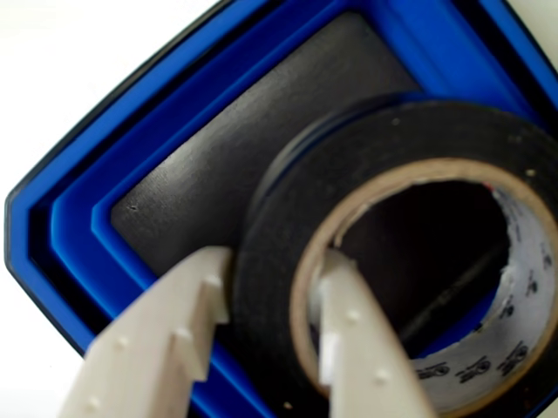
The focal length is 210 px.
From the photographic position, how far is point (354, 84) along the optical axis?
0.437 feet

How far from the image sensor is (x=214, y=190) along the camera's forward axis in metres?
0.14

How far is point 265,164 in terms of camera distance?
13.7 cm

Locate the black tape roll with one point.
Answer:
[288,200]

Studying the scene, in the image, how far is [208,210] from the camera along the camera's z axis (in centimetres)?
13.9

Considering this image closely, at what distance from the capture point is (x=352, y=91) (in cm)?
13.4

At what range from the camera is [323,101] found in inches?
5.27

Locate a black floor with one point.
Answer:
(227, 148)

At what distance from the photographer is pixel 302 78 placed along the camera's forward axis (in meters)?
0.13

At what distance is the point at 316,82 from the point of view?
133 millimetres

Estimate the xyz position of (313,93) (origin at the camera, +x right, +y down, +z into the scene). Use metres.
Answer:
(0.025, -0.072, 0.133)
